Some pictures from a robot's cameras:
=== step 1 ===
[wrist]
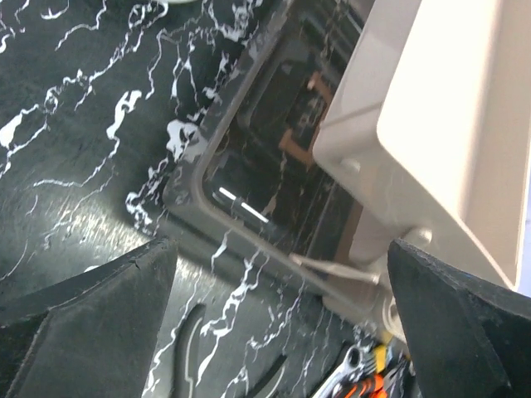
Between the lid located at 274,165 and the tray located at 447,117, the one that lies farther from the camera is the lid.
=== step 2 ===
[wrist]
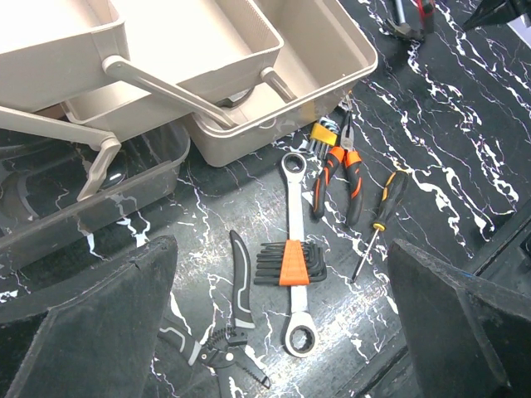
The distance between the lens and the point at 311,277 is 39 centimetres.
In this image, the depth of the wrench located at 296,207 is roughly 42 centimetres.
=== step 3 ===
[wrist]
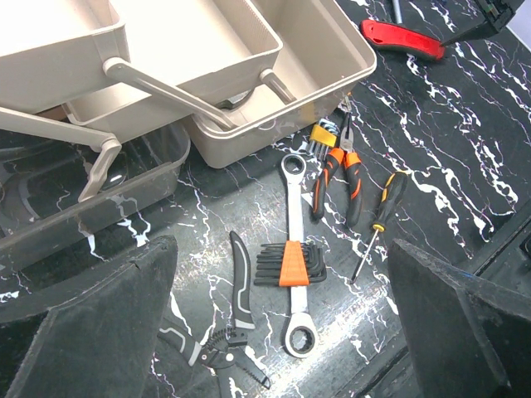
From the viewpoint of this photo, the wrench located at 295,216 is 42 centimetres away.
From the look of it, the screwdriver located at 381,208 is 44 centimetres from the camera.
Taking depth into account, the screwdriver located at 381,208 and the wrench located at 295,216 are 11 centimetres apart.
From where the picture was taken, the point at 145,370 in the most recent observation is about 12 centimetres away.
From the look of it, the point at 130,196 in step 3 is 32 centimetres from the camera.
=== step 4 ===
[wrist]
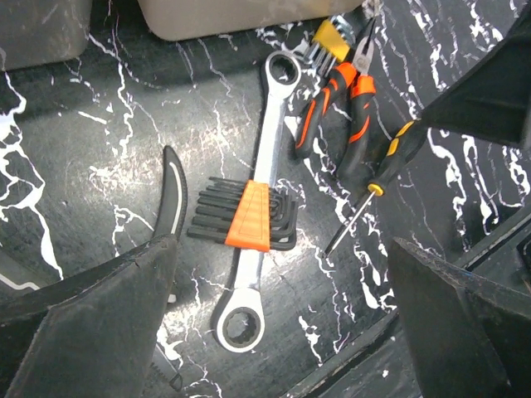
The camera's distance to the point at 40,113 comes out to 23 centimetres.
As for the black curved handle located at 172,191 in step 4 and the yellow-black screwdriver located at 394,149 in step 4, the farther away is the yellow-black screwdriver.
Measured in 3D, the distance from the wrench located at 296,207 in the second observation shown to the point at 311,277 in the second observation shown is 8 centimetres.
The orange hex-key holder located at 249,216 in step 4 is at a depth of 26 centimetres.
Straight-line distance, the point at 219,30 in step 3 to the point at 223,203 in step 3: 18 centimetres.
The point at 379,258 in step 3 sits 42 centimetres from the camera.
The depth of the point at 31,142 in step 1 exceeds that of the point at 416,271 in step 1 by 17 centimetres.
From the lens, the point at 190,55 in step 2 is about 31 centimetres away.
